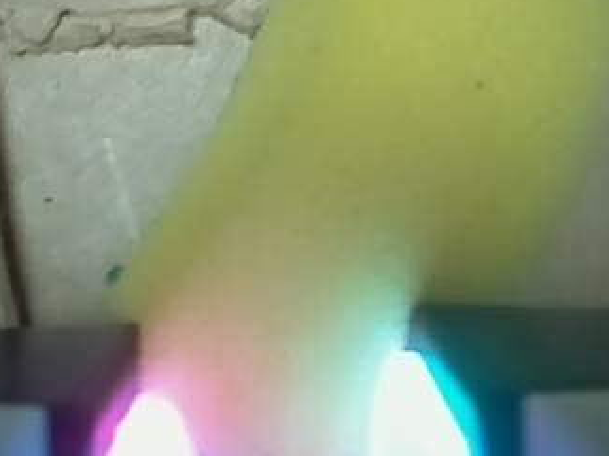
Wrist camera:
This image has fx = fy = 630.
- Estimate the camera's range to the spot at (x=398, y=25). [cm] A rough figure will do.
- about 7 cm
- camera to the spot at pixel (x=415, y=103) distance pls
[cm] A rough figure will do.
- about 8 cm
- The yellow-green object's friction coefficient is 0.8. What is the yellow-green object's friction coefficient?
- It is 0.8.
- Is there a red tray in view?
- No, there is no red tray in view.
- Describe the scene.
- A large, blurry yellow-green object fills much of the view, in front of a worn, pale grey surface with a cracked or flaking strip at the top left. At the bottom are dark gripper parts and two very bright glows, one edged with pink and the other with cyan.
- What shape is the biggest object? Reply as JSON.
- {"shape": "broad slanted band"}
